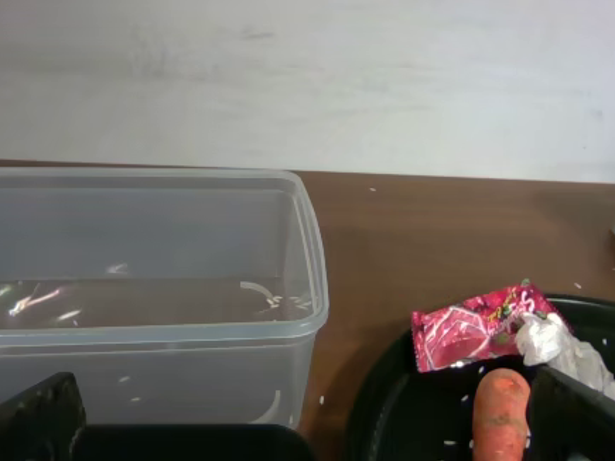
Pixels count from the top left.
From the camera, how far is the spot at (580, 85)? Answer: 583 millimeters.
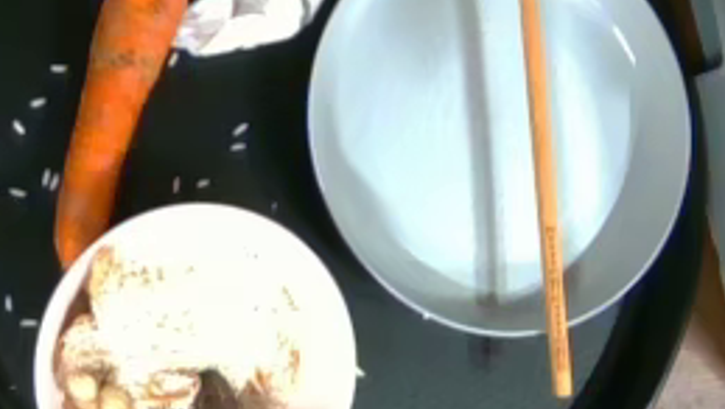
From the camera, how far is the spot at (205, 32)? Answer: 381 millimeters.
